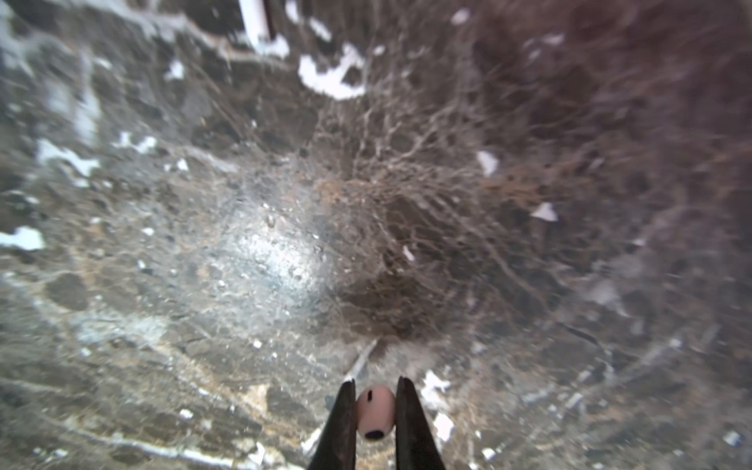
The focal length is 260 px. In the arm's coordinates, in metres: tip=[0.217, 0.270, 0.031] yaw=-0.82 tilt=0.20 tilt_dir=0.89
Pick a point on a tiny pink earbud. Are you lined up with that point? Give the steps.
Tiny pink earbud: at (375, 413)
Going straight down, the gripper lands at: (369, 394)
Offset right in the picture ≈ 0.002 m
Offset up in the picture ≈ 0.004 m
Picture right, in the arm's axes = (cos(yaw), sin(yaw)) = (cos(-0.82), sin(-0.82)) = (0.682, -0.731)
Picture up, in the arm's axes = (-sin(yaw), cos(yaw)) = (0.731, 0.682)
Move = offset right * picture right + offset up * picture up = 0.002 * (0.682, -0.731) + 0.004 * (0.731, 0.682) = (0.004, 0.001) m
Target = tip + move = (0.217, 0.270) + (0.004, 0.001) = (0.221, 0.271) m
Distance to move = sqrt(0.004^2 + 0.001^2) = 0.004 m
Lined up (within 0.02 m)? 0.004 < 0.02, so yes
